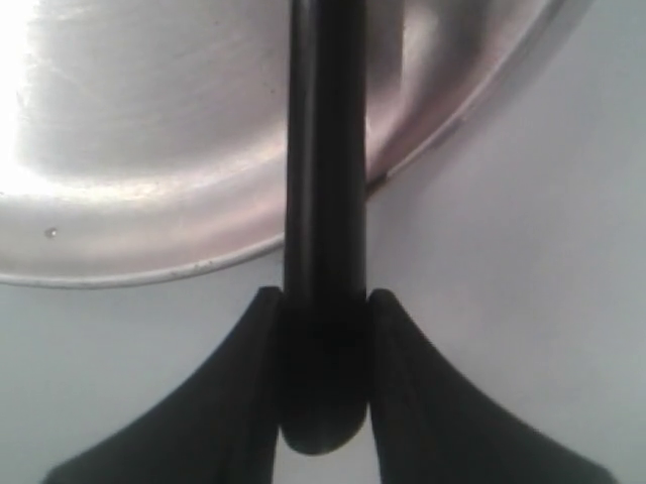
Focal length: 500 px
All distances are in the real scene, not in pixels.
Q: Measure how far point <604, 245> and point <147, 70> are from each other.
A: 4.9 inches
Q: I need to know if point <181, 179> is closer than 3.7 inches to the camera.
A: no
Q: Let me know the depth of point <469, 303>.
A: 5.4 inches
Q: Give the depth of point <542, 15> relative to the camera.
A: 4.5 inches
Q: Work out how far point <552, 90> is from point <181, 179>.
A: 3.7 inches
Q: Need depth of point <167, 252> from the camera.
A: 5.0 inches
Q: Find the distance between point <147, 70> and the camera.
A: 4.8 inches
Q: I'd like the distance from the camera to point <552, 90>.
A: 4.8 inches
